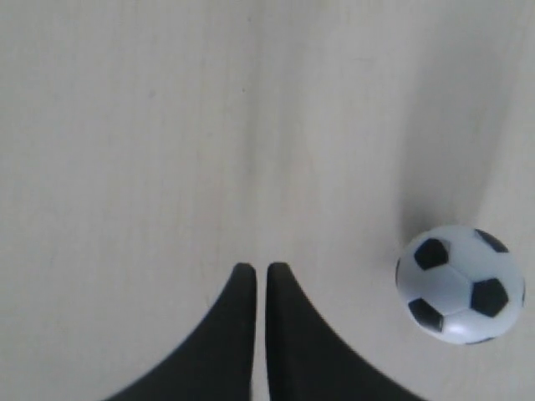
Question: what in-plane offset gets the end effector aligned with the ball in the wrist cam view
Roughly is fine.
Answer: right 5 cm, then up 1 cm

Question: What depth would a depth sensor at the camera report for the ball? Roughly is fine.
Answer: approx. 11 cm

